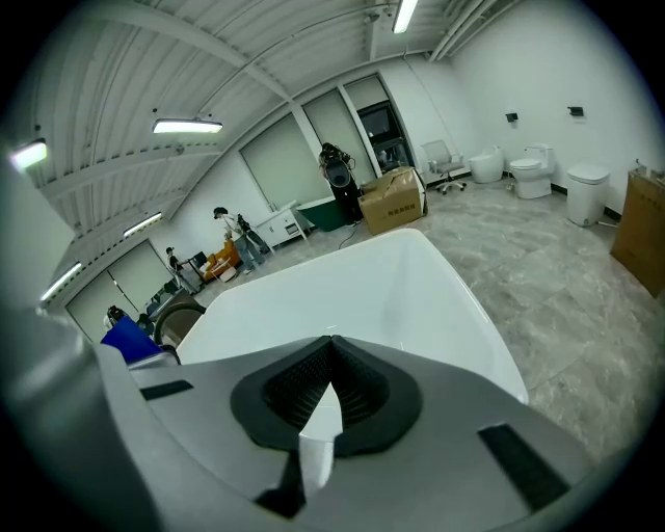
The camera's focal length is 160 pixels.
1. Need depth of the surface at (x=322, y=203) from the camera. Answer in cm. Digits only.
269
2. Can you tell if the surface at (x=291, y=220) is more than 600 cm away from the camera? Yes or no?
no
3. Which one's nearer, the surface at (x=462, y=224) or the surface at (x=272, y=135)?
surface at (x=462, y=224)
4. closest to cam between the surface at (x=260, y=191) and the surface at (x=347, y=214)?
surface at (x=347, y=214)
